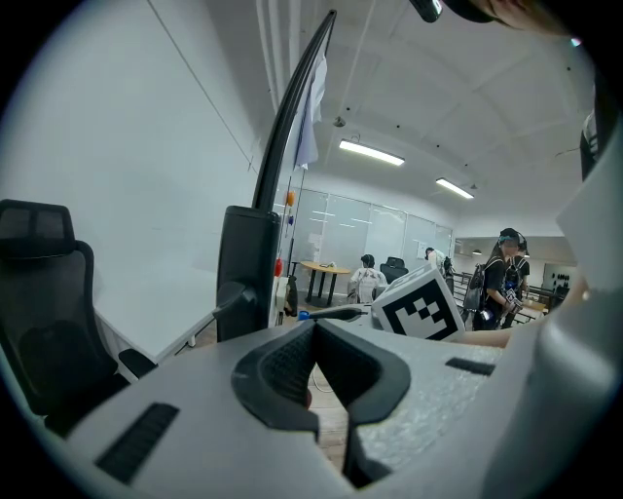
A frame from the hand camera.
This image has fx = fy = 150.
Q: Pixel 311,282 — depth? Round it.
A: The z-distance from the camera to pixel 311,282 is 120in.
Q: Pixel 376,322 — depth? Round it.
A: The z-distance from the camera to pixel 376,322 is 5in.
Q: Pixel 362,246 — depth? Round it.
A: The z-distance from the camera to pixel 362,246 is 144in.
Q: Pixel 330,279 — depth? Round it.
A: The z-distance from the camera to pixel 330,279 is 131in.
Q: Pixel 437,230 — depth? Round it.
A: The z-distance from the camera to pixel 437,230 is 146in.
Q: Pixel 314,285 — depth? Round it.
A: The z-distance from the camera to pixel 314,285 is 129in.
